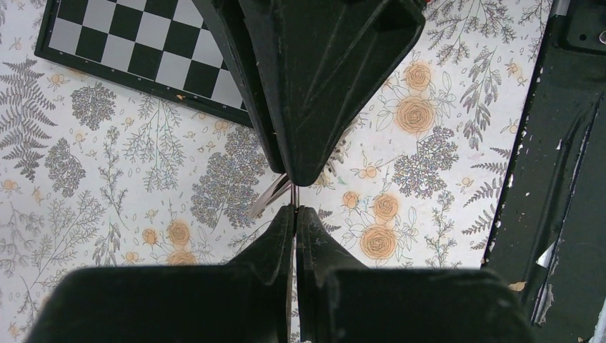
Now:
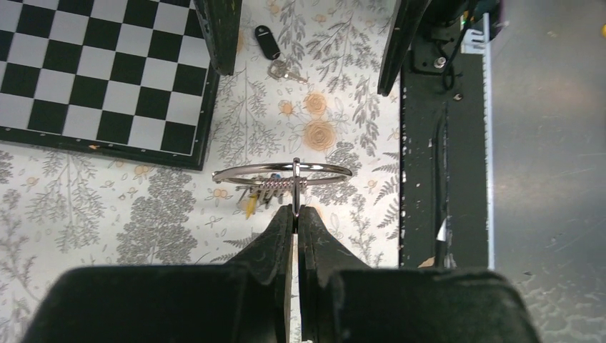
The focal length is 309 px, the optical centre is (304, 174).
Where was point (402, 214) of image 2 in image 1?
[497, 225]
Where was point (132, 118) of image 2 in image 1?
[218, 71]
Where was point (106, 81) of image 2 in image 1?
[198, 29]
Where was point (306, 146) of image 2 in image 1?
[397, 126]
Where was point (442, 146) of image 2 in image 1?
[577, 151]
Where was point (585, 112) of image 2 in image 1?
out of view
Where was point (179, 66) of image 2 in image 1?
hidden
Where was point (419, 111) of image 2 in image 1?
[555, 102]
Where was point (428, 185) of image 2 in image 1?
[541, 197]
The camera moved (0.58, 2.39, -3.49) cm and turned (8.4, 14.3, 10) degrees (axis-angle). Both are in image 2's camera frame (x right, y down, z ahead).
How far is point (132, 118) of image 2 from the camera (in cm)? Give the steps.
Same point in image 1: (218, 71)
Lens distortion: small
Corrected for the turn = (218, 71) rotated by (-8.4, -14.3, -10) degrees = (117, 135)
Shift in y = 135 - 118 = 17 px
Pixels from centre = 135 - 174 = -39 px
Depth = (focal length × move down - pixels from centre × move ahead) / shift = (309 × 2.39 - (-39) × (-3.49)) / 17 = (738.51 - 136.11) / 17 = 602.4 / 17 = 35.4 cm
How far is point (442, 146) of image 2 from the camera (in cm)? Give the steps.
Same point in image 1: (577, 151)
Lens distortion: small
Corrected for the turn = (577, 151) rotated by (-8.4, -14.3, -10) degrees = (458, 163)
Shift in y = 163 - 146 = 17 px
Pixels from centre = 163 - 174 = -11 px
Depth = (focal length × move down - pixels from centre × move ahead) / shift = (309 × 2.39 - (-11) × (-3.49)) / 17 = (738.51 - 38.39) / 17 = 700.12 / 17 = 41.2 cm
